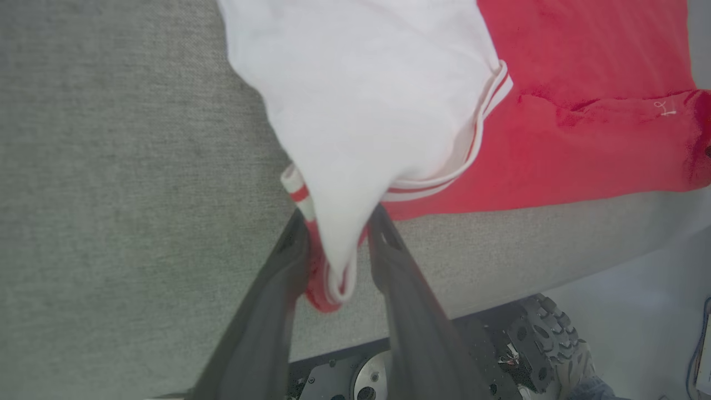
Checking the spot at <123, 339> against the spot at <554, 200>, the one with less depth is the spot at <123, 339>.
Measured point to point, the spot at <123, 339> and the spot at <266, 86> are 12.1 cm apart.
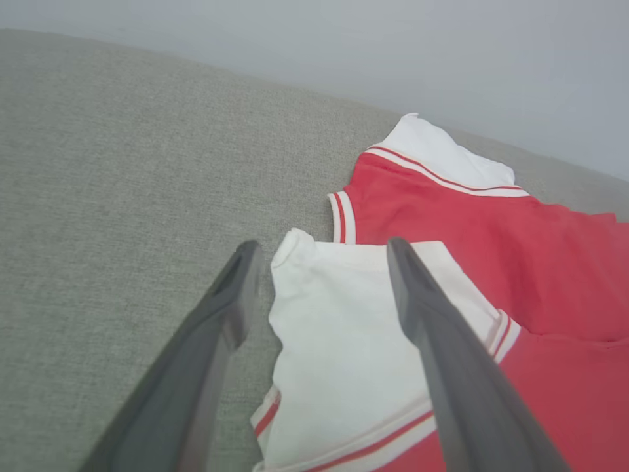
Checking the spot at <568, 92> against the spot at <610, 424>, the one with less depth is the spot at <610, 424>.
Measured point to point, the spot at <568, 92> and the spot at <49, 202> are 67.5 cm apart.
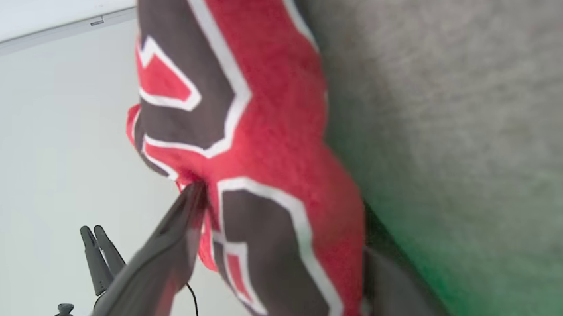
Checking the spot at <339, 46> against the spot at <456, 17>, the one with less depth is the spot at <456, 17>.
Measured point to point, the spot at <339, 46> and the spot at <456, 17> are 3.1 cm apart.
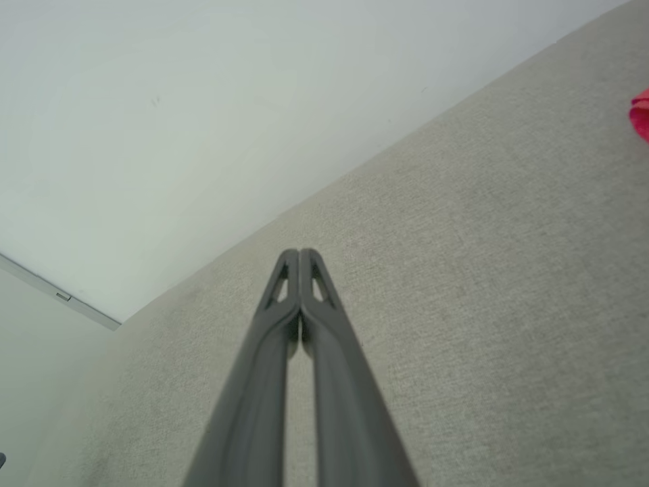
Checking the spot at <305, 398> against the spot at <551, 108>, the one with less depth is the spot at <305, 398>.
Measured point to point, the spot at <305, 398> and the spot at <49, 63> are 69.4 cm apart.
